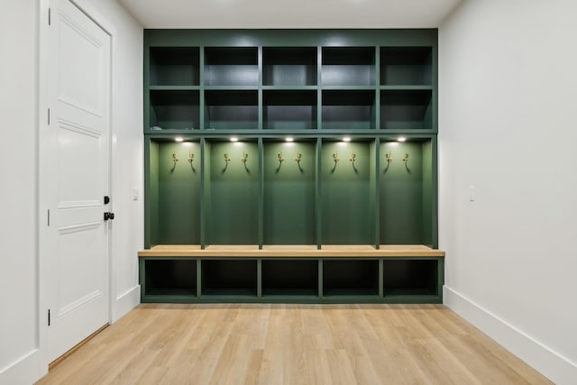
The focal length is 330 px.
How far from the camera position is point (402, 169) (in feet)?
12.7

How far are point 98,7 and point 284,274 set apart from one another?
10.2ft

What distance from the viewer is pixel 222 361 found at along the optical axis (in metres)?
2.27

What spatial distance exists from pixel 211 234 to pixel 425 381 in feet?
8.60

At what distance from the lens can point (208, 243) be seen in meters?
3.82

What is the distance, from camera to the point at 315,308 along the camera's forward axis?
335cm

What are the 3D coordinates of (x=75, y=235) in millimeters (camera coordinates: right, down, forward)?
(-1575, 320, 2457)

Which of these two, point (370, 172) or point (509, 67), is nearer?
point (509, 67)

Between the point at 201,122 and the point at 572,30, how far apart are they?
120 inches

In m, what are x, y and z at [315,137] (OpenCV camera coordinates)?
(0.30, -0.59, 3.60)

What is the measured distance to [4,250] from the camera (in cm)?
182

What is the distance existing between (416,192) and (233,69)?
2568 mm

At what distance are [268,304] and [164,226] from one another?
1.50 m

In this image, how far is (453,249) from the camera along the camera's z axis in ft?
10.8

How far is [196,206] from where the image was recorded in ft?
12.7

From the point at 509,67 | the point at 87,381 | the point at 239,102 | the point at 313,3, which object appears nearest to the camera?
the point at 87,381

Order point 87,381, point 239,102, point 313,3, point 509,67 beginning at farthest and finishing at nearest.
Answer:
1. point 239,102
2. point 313,3
3. point 509,67
4. point 87,381

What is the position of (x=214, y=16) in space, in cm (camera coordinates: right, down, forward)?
(-74, -176, 332)

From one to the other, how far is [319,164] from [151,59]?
7.15ft

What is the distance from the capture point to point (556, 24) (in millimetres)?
2012

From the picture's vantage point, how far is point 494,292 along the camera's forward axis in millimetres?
2619

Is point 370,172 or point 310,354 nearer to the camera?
point 310,354

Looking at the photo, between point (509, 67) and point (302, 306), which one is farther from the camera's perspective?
point (302, 306)
